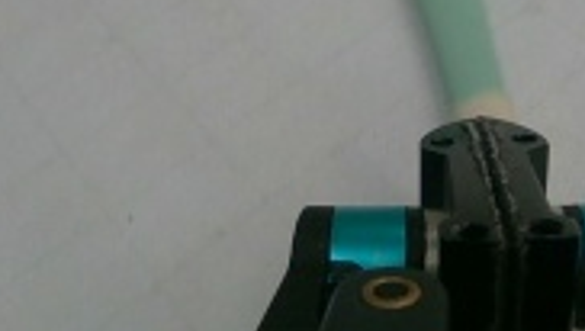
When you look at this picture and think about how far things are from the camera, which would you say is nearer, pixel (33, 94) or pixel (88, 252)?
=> Pixel (88, 252).
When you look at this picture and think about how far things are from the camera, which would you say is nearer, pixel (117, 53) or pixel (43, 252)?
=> Pixel (43, 252).
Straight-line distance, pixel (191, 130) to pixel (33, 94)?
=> Approx. 39 mm.
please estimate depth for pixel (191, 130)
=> Approx. 146 mm.
